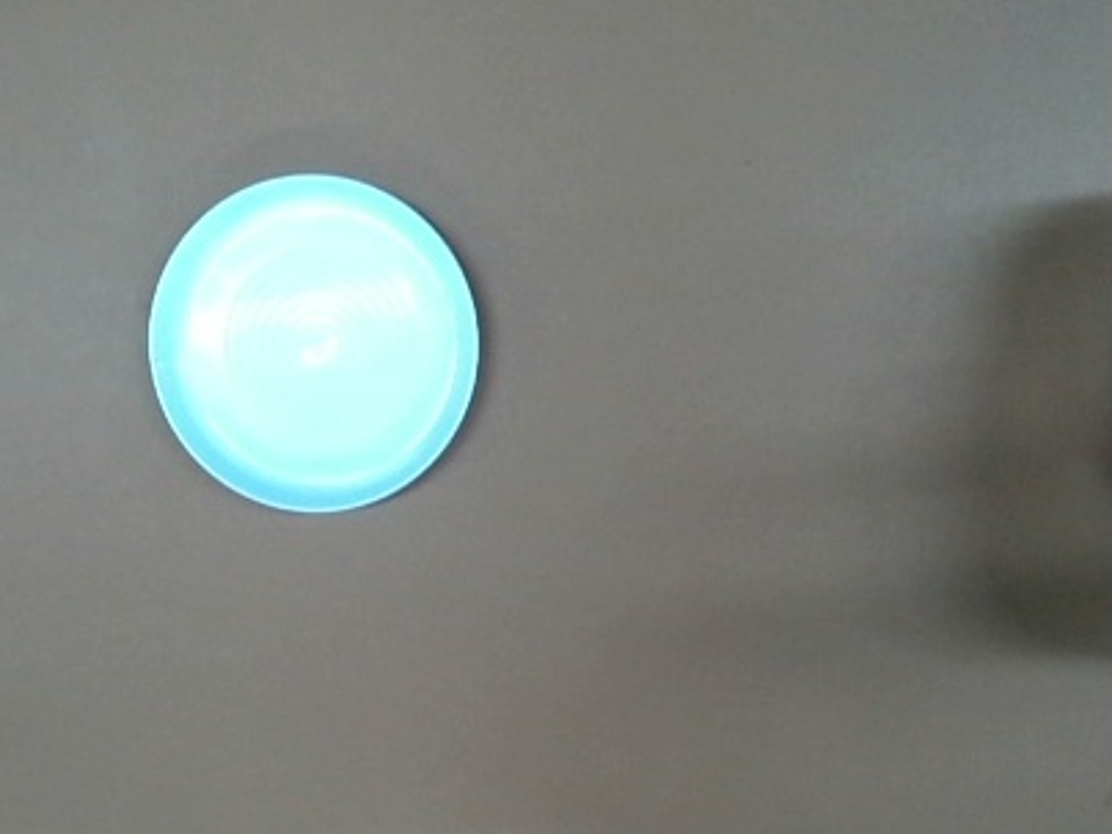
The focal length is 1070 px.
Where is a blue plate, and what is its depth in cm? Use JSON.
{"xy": [312, 342], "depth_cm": 60.1}
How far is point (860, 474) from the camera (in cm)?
60.2
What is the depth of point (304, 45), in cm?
58.3
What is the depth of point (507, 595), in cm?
62.2
